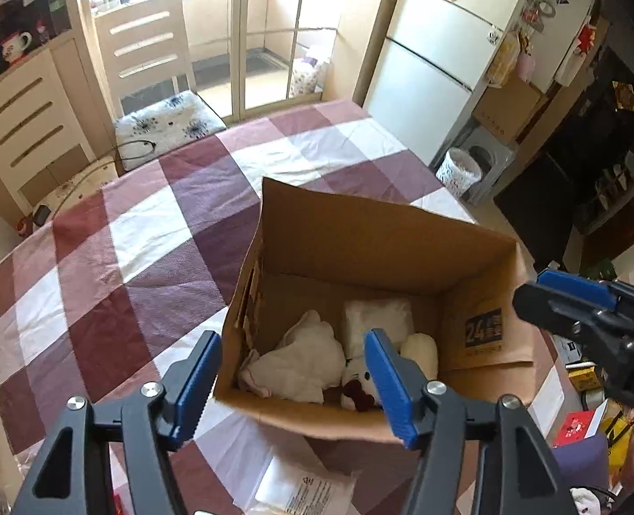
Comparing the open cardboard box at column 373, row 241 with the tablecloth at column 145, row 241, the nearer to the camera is the open cardboard box.
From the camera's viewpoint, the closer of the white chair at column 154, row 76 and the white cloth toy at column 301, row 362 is the white cloth toy.
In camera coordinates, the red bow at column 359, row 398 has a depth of 0.23 metres.
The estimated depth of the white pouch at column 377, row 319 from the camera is 0.28 metres.
